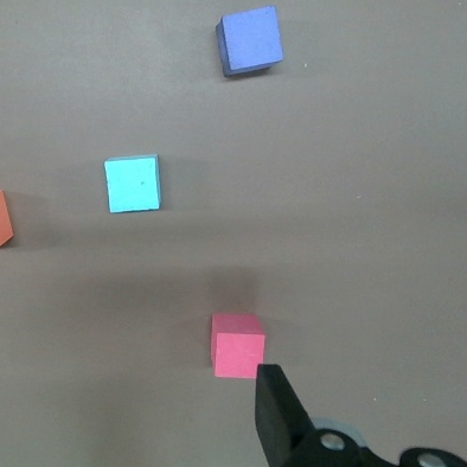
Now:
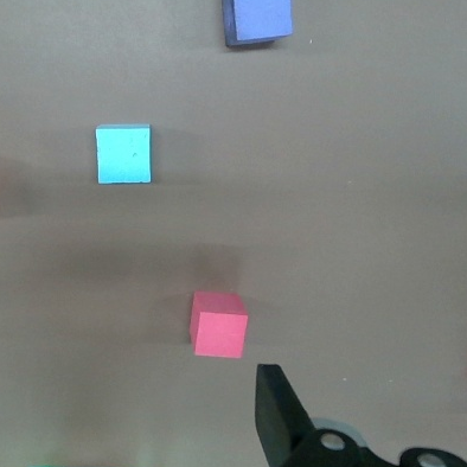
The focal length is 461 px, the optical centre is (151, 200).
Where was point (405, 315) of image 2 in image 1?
[433, 330]
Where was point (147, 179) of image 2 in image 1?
[156, 206]
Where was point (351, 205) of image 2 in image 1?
[362, 220]
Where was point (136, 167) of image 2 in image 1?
[145, 195]
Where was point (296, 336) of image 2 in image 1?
[320, 355]
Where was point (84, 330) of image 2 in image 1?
[108, 356]
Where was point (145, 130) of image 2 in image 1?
[151, 160]
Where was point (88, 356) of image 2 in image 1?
[113, 382]
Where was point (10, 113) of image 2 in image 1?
[27, 153]
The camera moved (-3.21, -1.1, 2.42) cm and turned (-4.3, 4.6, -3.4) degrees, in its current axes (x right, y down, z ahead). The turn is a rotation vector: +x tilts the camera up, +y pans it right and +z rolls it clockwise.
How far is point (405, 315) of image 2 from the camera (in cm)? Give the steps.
In image 1: (433, 330)
Lens distortion: small
Without the rotation = (433, 330) rotated by (4.3, -4.6, 3.4) degrees = (373, 303)
Disparity in x = 373 - 405 = -32 px
Pixels from centre = 373 - 151 = 222 px
Depth = (focal length × move right - pixels from centre × move ahead) / disparity = (461 × (-3.21) - 222 × 2.42) / (-32) = (-1479.81 - 537.24) / (-32) = -2017.05 / (-32) = 63.0 cm
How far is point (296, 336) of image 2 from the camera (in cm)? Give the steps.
In image 1: (320, 355)
Lens distortion: small
Without the rotation = (320, 355) rotated by (4.3, -4.6, 3.4) degrees = (268, 322)
Disparity in x = 268 - 296 = -28 px
Pixels from centre = 268 - 151 = 117 px
Depth = (focal length × move right - pixels from centre × move ahead) / disparity = (461 × (-3.21) - 117 × 2.42) / (-28) = (-1479.81 - 283.14) / (-28) = -1762.95 / (-28) = 63.0 cm
